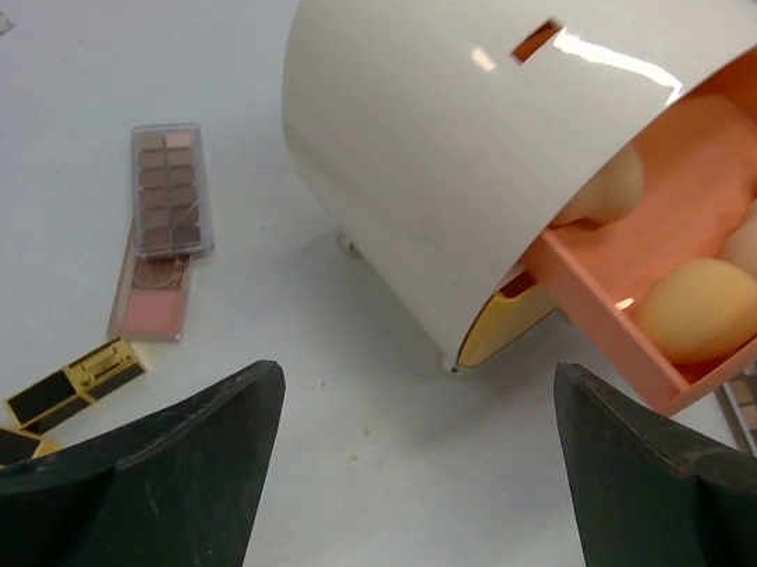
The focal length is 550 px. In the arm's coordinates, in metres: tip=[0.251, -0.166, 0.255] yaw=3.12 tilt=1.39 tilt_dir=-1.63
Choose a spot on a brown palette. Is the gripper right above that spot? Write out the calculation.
Brown palette: pixel (172, 224)
Where the gripper would land: (357, 512)
Error right in the image ~ -0.152 m
Error up in the image ~ 0.190 m
Image right, in the arm's axes = (cos(yaw), sin(yaw)) = (cos(3.12), sin(3.12)) = (-1.000, 0.022)
Image up, in the arm's axes = (-sin(yaw), cos(yaw)) = (-0.022, -1.000)
Move = error right * image right + error up * image up = -0.152 * (-1.000, 0.022) + 0.190 * (-0.022, -1.000) = (0.148, -0.193) m
Target = tip + move = (0.251, -0.166) + (0.148, -0.193) = (0.399, -0.359) m
Length of the move = sqrt(0.148**2 + (-0.193)**2) = 0.243 m
Lined up (within 0.02 m)? 0.243 >= 0.02, so no
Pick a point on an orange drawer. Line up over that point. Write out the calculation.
Orange drawer: pixel (704, 151)
Where the gripper would land: (357, 512)
Error right in the image ~ 0.161 m
Error up in the image ~ 0.162 m
Image right, in the arm's axes = (cos(yaw), sin(yaw)) = (cos(3.12), sin(3.12)) = (-1.000, 0.022)
Image up, in the arm's axes = (-sin(yaw), cos(yaw)) = (-0.022, -1.000)
Move = error right * image right + error up * image up = 0.161 * (-1.000, 0.022) + 0.162 * (-0.022, -1.000) = (-0.165, -0.158) m
Target = tip + move = (0.251, -0.166) + (-0.165, -0.158) = (0.086, -0.324) m
Length of the move = sqrt((-0.165)**2 + (-0.158)**2) = 0.228 m
Lined up to begin with (within 0.02 m)? 0.228 >= 0.02, so no
